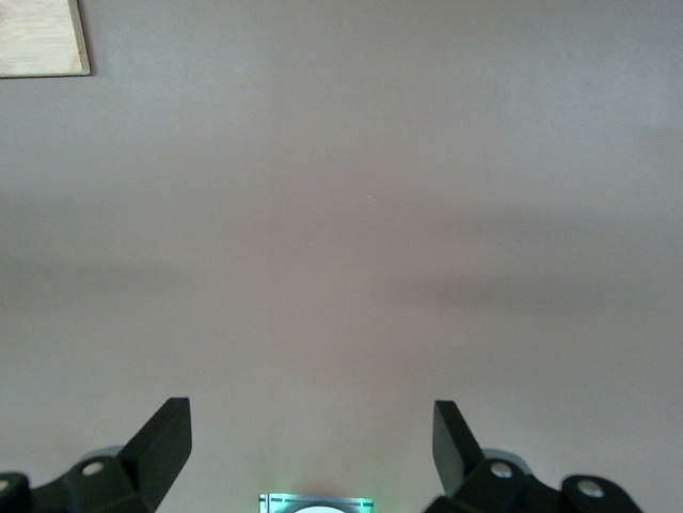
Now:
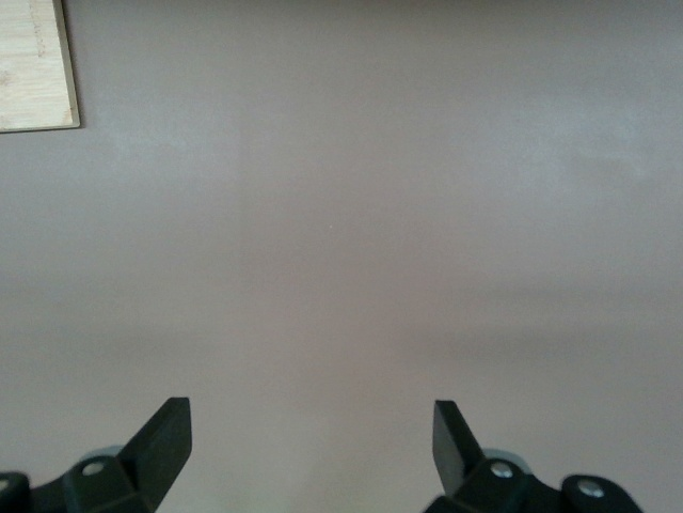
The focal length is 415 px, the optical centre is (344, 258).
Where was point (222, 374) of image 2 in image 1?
[248, 344]
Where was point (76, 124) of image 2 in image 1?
[85, 71]
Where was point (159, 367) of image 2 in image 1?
[183, 335]
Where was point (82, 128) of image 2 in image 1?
[93, 76]
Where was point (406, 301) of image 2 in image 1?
[443, 278]
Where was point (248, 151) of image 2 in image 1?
[280, 109]
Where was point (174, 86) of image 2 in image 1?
[197, 28]
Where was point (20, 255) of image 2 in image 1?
[33, 216]
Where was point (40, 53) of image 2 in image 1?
out of view
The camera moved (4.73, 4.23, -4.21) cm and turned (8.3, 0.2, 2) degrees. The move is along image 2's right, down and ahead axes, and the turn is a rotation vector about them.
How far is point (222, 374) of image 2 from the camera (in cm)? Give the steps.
Match in image 1: (248, 344)
Lens distortion: small
Corrected for the turn = (248, 344) rotated by (-8.3, -0.2, -2) degrees = (247, 413)
Shift in y = 413 - 374 = 39 px
Pixels from centre = 413 - 258 = 155 px
Depth = (focal length * move down - pixels from centre * move ahead) / shift = (415 * 4.23 - 155 * (-4.21)) / 39 = (1755.45 - (-652.55)) / 39 = 2408 / 39 = 61.7 cm
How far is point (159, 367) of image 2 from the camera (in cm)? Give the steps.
Match in image 1: (183, 335)
Lens distortion: small
Corrected for the turn = (183, 335) rotated by (-8.3, -0.2, -2) degrees = (179, 405)
Shift in y = 405 - 367 = 38 px
Pixels from centre = 405 - 258 = 147 px
Depth = (focal length * move down - pixels from centre * move ahead) / shift = (415 * 4.23 - 147 * (-4.21)) / 38 = (1755.45 - (-618.87)) / 38 = 2374.32 / 38 = 62.5 cm
